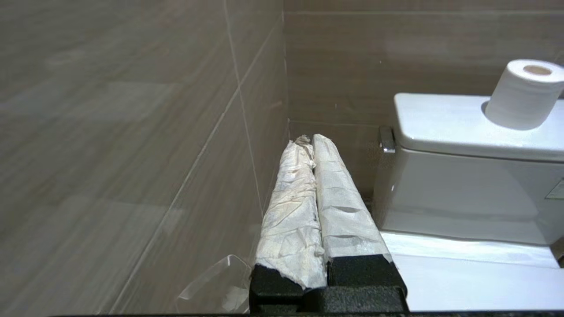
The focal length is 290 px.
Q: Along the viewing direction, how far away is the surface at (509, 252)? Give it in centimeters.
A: 66.9 centimeters
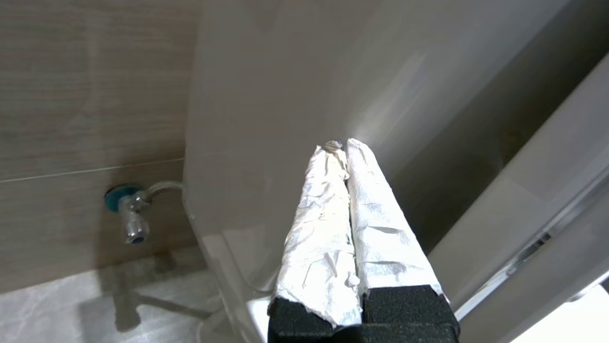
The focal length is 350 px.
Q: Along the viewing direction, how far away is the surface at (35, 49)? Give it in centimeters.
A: 29.3 centimeters
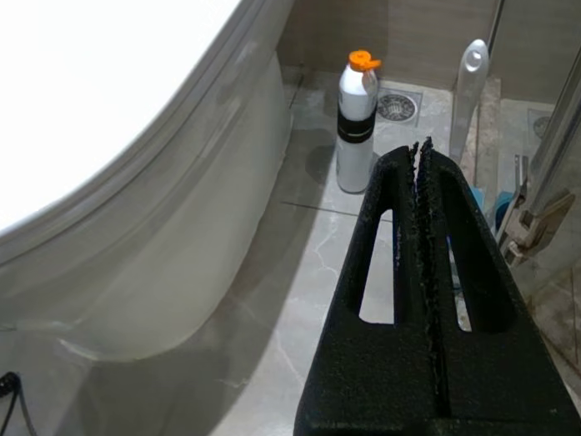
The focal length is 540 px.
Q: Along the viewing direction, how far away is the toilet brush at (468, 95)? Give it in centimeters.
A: 52.0 centimeters
